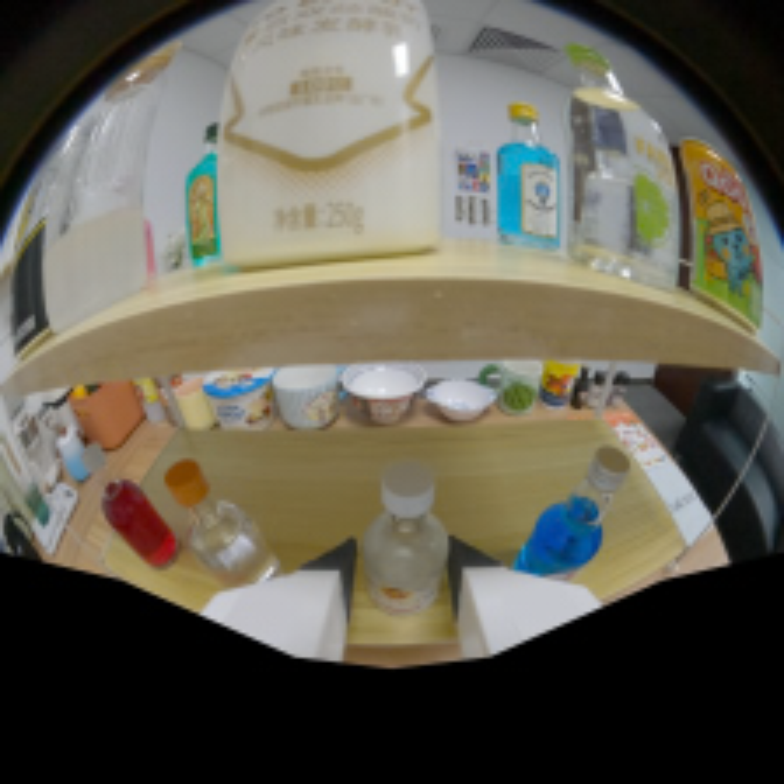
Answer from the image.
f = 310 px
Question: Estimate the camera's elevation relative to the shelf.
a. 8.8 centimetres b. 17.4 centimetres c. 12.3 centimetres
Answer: b

